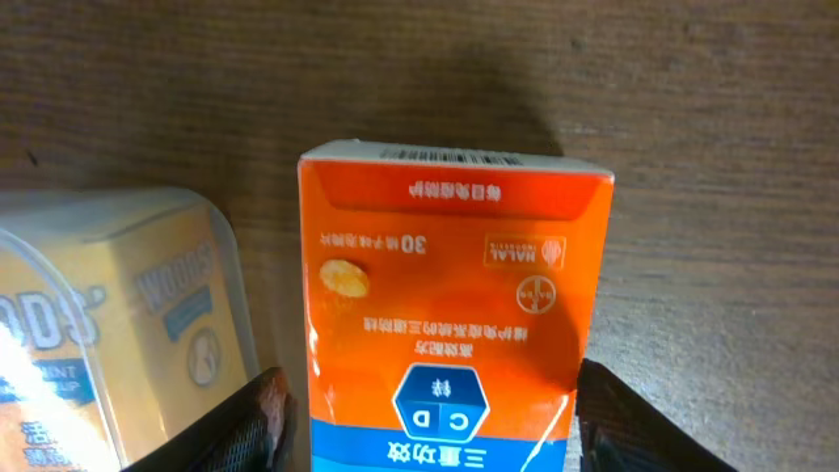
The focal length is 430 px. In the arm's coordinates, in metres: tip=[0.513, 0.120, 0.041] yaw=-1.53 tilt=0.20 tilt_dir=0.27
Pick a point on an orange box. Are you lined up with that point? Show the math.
Orange box: pixel (452, 328)
Going straight down, the gripper lands at: (416, 374)
Offset right in the picture ≈ 0.008 m
Offset up in the picture ≈ 0.012 m
Picture right, in the arm's axes = (cos(yaw), sin(yaw)) = (cos(-1.53), sin(-1.53)) = (0.041, -0.999)
Picture up, in the arm's axes = (-sin(yaw), cos(yaw)) = (0.999, 0.041)
Move = offset right × picture right + offset up × picture up = 0.008 × (0.041, -0.999) + 0.012 × (0.999, 0.041) = (0.012, -0.008) m
New position = tip + move = (0.513, 0.120) + (0.012, -0.008) = (0.525, 0.112) m
Distance to move = √(0.012² + (-0.008)²) = 0.014 m
Lined up (within 0.02 m)? 0.014 < 0.02, so yes
